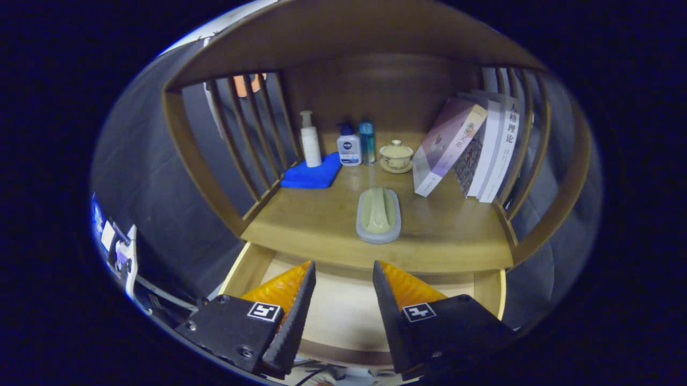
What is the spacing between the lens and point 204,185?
0.215 m

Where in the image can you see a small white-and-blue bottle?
(348,146)

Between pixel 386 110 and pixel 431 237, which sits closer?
pixel 431 237

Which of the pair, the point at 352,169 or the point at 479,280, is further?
the point at 352,169

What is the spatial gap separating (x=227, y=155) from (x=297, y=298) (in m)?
1.106

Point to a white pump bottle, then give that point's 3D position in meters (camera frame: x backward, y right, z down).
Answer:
(309, 139), at (-0.433, -0.103, -0.172)

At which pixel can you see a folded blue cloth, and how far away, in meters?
[311,174], 0.422 meters

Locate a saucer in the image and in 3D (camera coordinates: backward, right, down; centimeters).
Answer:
[392,171], at (-41.2, 10.7, -6.9)

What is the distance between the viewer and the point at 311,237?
290 mm

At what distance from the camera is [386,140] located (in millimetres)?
437

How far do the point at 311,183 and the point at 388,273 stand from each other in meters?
0.332

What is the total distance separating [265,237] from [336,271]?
171 mm

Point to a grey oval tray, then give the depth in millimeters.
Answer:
[378, 214], 256 millimeters

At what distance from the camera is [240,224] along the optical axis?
0.303m

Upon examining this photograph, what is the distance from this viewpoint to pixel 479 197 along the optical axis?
11.55 inches

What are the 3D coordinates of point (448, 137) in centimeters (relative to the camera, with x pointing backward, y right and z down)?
(-26.1, 18.3, -12.2)

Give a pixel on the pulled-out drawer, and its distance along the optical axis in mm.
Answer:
(343,316), 257 mm

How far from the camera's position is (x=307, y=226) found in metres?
0.312

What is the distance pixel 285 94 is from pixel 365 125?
24.7 centimetres

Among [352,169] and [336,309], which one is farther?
[352,169]

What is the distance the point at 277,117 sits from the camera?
1.313 feet

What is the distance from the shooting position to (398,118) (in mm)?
381

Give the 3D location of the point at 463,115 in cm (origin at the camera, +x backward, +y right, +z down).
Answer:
(-21.3, 19.8, -15.8)
